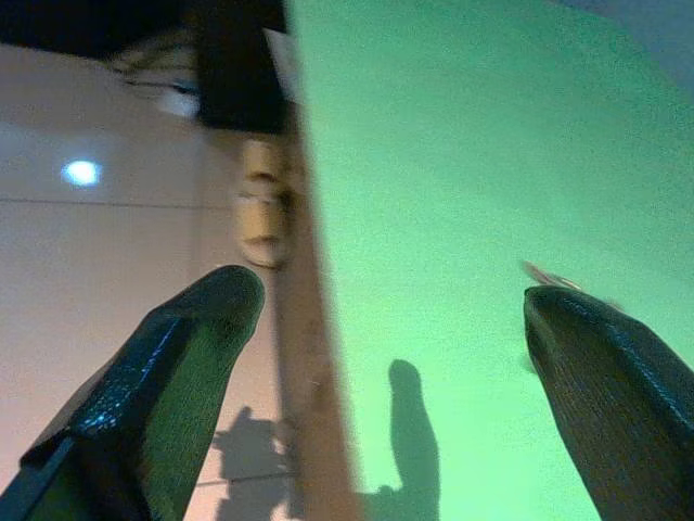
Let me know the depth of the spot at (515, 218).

About 0.266 m

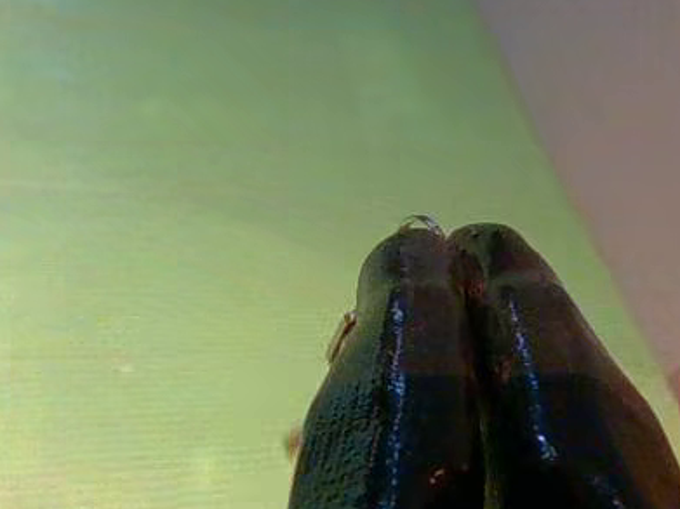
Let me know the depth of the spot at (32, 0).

About 0.339 m

